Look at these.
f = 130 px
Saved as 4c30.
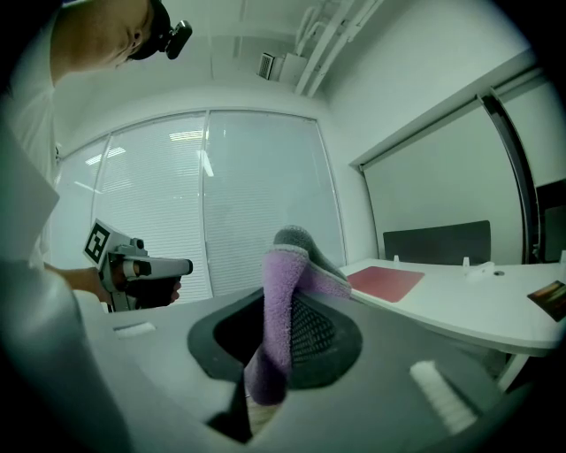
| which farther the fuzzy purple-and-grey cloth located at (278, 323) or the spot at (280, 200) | The spot at (280, 200) |
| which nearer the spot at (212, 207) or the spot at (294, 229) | The spot at (294, 229) |
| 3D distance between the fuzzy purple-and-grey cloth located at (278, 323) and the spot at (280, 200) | 109.0 cm |
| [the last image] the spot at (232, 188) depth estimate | 104.0 cm |
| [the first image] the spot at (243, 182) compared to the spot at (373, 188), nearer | The spot at (243, 182) |
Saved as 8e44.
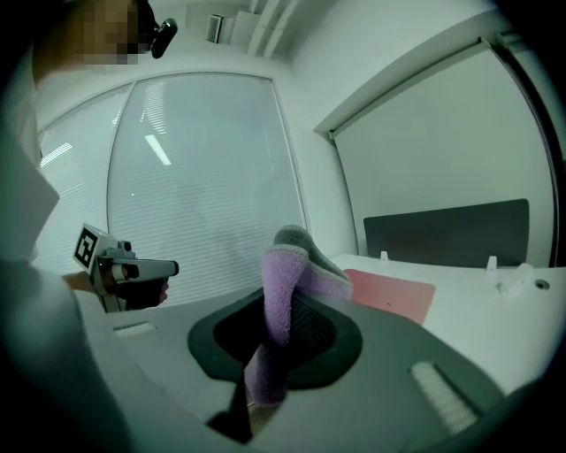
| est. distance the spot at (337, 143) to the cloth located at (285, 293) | 128.4 cm |
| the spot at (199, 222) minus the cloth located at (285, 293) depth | 57.4 cm |
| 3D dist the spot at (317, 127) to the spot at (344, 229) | 90.6 cm |
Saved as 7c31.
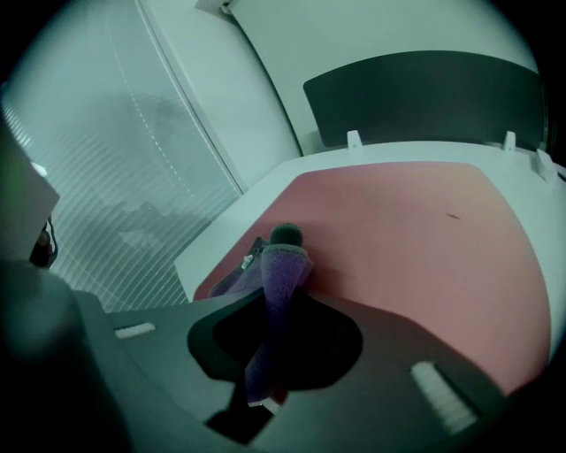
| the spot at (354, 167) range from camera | 30.1 cm |
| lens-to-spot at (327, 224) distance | 20.6 cm |
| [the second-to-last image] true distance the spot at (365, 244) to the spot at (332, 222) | 32.9 cm |
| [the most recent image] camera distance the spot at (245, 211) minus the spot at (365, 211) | 19.7 cm |
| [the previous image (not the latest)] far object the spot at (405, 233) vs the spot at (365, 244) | The spot at (365, 244) |
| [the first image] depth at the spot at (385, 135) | 90.8 cm |
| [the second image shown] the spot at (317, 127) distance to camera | 100.0 cm |
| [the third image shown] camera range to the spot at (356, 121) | 33.3 cm |
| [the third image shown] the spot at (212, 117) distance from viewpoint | 37.7 cm |
